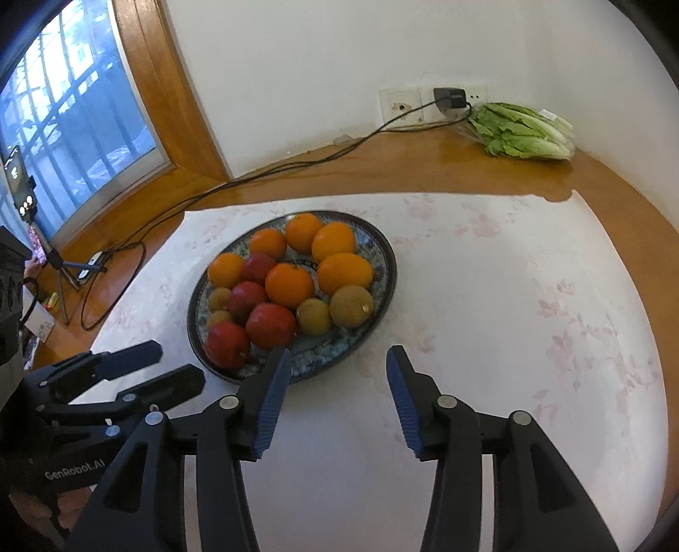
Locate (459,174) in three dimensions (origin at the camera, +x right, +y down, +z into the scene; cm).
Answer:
(16.3, -14.9, 30.5)

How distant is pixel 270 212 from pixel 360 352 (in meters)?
0.24

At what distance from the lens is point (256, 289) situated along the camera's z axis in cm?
17.9

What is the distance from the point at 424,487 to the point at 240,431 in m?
0.10

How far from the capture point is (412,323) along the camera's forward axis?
17.1cm

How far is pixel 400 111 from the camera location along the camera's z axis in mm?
437

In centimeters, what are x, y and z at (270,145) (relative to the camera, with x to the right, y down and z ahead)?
(-13.6, -27.5, 45.3)

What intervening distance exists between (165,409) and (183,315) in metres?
0.15

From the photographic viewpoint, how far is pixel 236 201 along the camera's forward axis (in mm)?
393

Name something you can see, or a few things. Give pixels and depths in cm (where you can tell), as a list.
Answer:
- tripod [53, 257]
- round wooden table [467, 170]: 30.9 cm
- brown fruit [351, 307]: 15.6 cm
- bagged lettuce [522, 132]: 29.2 cm
- blue patterned plate [382, 251]: 19.9 cm

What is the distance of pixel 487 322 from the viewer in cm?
15.6

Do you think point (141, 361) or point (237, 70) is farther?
point (237, 70)

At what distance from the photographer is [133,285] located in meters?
0.29

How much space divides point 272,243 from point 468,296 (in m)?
0.16

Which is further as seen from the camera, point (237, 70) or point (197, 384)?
point (237, 70)

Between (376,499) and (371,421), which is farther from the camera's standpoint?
(371,421)

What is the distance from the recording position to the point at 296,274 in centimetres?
17.7

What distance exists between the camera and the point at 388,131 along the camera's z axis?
464mm
